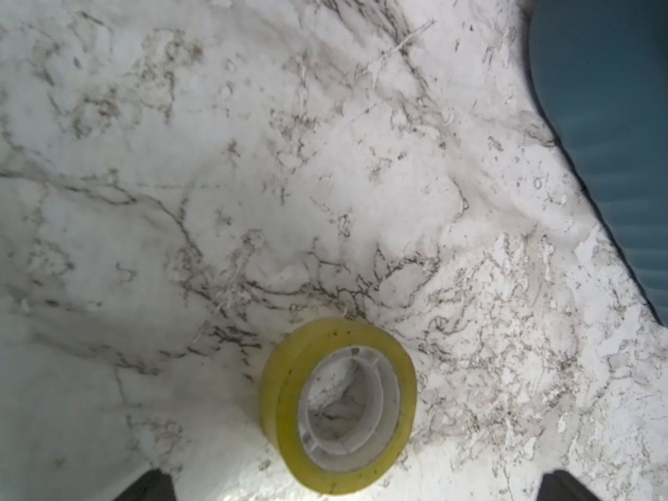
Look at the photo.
Input: Estimate the camera's range to pixel <502, 467>. Answer in millimeters. Roughly is fine.
Output: 162 mm
Input: Estimate, in the real 3D scene, the distance from pixel <463, 132> to pixel <119, 39>. Answer in millimeters. Roughly is fine.
Output: 120 mm
Input: Nearer to camera: pixel <665, 383>, or pixel <434, 360>?
Output: pixel <434, 360>
Input: Pixel <463, 132> and pixel <176, 72>: which of them is farther from the lens?
Output: pixel <463, 132>
